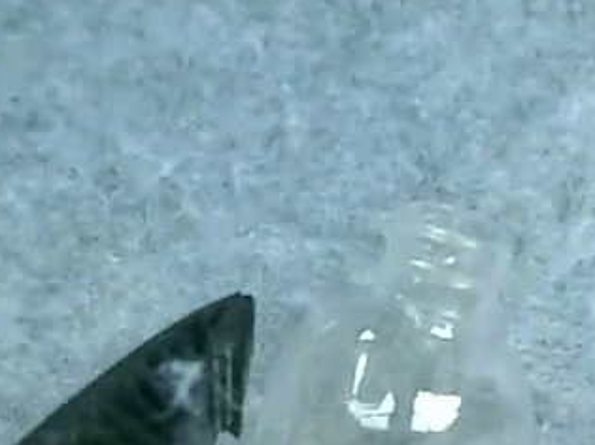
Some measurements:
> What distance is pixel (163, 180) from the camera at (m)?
0.142
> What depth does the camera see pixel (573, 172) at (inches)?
5.5
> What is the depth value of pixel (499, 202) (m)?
0.143
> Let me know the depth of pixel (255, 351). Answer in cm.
15.3
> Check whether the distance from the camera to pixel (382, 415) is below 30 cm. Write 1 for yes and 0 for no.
1
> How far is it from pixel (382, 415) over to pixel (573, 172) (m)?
0.053
